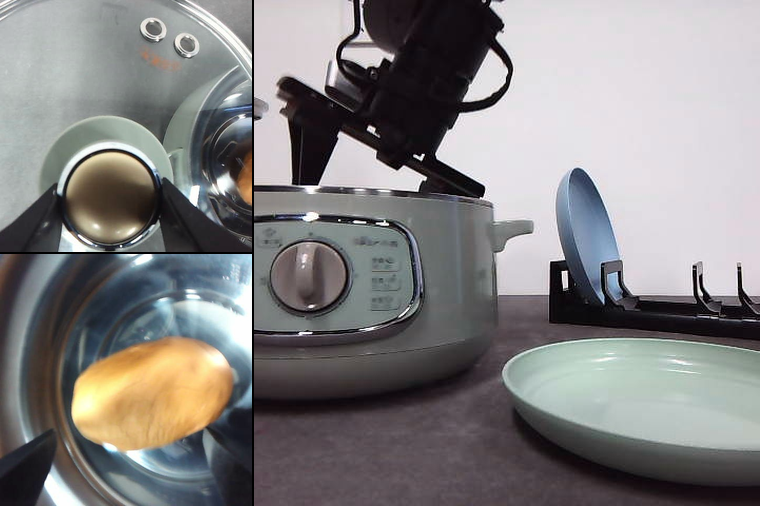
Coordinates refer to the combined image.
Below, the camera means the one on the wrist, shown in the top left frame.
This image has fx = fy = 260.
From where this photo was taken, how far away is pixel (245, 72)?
18.8 centimeters or so.

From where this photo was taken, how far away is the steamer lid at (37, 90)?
42.0 centimeters or so.

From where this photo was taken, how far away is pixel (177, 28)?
43.8 centimeters or so.

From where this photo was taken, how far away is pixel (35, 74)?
42.3 centimeters or so.

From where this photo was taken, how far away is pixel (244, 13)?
44.2 centimeters or so.

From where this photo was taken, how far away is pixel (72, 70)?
42.6 centimeters or so.

